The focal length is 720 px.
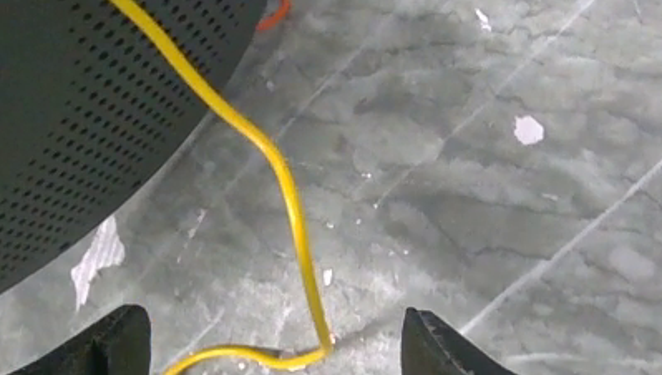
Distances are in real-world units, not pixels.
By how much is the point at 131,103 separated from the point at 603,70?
4.33 inches

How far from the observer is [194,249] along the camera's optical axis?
22.9 centimetres

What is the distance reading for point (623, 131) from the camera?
0.171 m

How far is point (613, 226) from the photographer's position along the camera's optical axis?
17.2cm

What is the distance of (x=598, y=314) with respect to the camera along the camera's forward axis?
0.571 ft

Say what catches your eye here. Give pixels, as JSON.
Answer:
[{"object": "yellow cable", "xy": [296, 218]}]

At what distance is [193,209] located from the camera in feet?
0.749

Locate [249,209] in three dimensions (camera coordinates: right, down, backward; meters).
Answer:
(-0.025, 0.007, -0.219)

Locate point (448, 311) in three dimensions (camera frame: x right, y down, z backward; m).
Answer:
(0.031, 0.033, -0.191)

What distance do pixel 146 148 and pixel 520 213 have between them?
0.096 meters

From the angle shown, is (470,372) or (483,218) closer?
(470,372)

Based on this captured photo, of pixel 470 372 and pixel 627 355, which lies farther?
pixel 627 355

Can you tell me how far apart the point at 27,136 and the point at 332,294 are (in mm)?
95

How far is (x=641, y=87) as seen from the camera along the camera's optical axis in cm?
16.9

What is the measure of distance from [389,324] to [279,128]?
65mm

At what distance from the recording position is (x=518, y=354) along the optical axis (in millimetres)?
183

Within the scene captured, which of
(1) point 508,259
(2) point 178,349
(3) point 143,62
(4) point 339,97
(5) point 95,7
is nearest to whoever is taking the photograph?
(5) point 95,7

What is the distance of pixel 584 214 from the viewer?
0.575 ft
